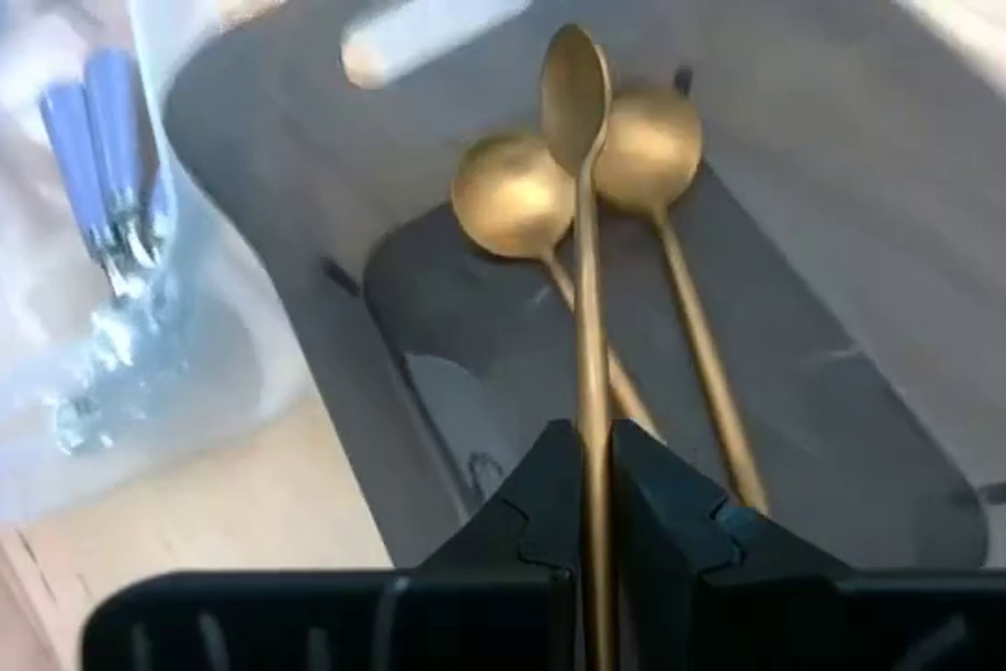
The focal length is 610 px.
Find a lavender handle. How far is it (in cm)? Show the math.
Pixel: (114, 99)
Endpoints: (91, 131), (139, 124)
Size in the image = √((139 - 91)² + (131 - 124)²) = 49 px
Physical size ≈ 1.8 cm
Depth = focal length · physical size / size in the image = 610 · 1.8 / 49 = 22.4 cm
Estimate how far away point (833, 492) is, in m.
0.162
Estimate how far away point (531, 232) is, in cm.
19.3
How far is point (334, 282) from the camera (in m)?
0.207
